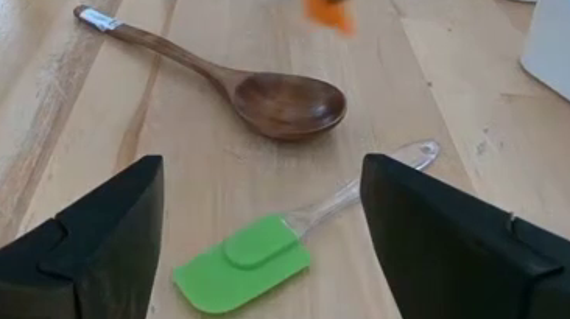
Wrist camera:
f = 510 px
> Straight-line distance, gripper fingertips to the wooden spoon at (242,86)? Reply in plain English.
From the end effector fingertips to the wooden spoon at (242,86) it is 8.0 inches.
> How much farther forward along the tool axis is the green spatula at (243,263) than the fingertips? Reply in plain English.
The approach depth from the fingertips to the green spatula at (243,263) is about 3.4 inches.
